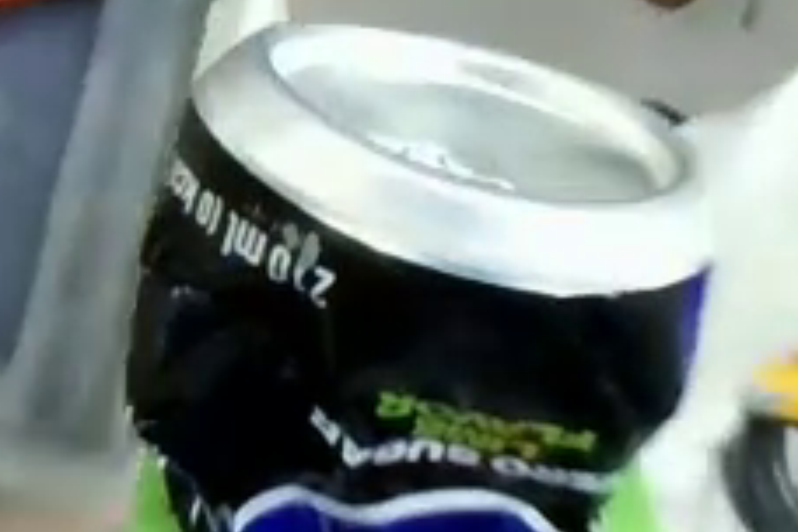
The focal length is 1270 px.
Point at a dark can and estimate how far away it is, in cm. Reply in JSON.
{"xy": [414, 456], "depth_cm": 10.7}
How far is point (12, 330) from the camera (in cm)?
43.2
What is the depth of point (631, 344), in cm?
10.6
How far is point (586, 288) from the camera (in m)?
0.102
